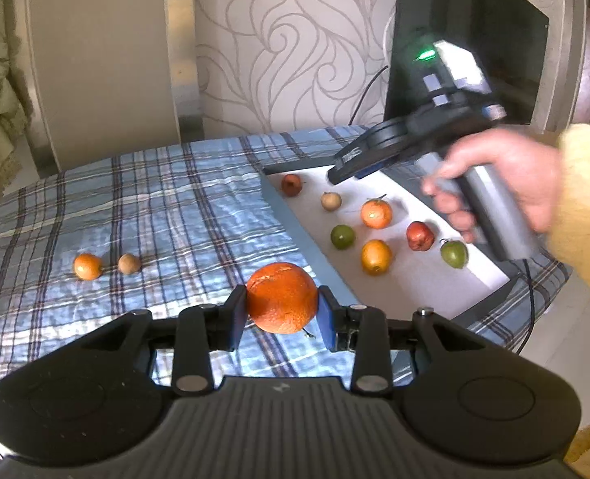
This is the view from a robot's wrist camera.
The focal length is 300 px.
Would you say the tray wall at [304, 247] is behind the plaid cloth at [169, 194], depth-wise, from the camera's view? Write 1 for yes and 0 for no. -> 0
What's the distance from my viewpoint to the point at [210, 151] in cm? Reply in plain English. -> The point at [210, 151] sits about 50.5 cm away.
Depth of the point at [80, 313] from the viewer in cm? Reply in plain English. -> Around 25.3 cm.
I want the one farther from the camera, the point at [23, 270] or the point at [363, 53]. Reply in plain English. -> The farther one is the point at [363, 53].
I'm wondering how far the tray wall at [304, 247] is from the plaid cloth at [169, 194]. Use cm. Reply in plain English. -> About 23.7 cm.
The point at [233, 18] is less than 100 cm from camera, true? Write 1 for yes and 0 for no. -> 1
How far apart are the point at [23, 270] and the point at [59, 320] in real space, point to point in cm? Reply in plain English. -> About 12.8 cm.
